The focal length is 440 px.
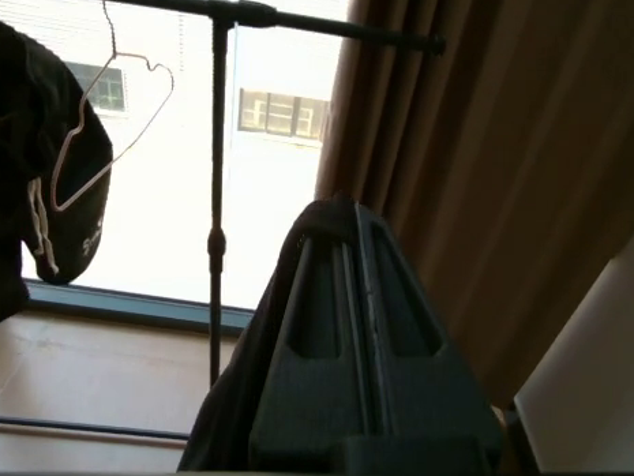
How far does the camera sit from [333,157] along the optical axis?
3.499ft

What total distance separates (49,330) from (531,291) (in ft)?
5.343

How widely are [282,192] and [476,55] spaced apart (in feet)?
2.297

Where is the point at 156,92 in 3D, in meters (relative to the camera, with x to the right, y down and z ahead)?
(-0.468, -0.426, 1.285)

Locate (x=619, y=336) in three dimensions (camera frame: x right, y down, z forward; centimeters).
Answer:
(77.8, 25.2, 112.6)

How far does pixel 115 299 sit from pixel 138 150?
60.1 centimetres

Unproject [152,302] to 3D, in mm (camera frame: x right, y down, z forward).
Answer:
(-617, 240, 1654)

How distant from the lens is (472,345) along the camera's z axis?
141.4cm

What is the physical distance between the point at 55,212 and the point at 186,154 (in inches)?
24.18

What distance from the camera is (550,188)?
1.142 m

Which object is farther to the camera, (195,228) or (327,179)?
(195,228)

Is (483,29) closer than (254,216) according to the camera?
Yes

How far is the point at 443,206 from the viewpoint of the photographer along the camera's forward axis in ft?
3.679

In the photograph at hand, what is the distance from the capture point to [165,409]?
140.1 cm

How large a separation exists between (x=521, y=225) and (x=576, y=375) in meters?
0.469

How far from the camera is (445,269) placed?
4.104 ft

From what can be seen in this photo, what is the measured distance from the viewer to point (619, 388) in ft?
3.605

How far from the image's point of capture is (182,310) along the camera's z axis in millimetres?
1650

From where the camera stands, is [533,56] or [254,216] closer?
[533,56]

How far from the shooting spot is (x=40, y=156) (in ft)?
2.437

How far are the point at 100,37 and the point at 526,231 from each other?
4.181 feet
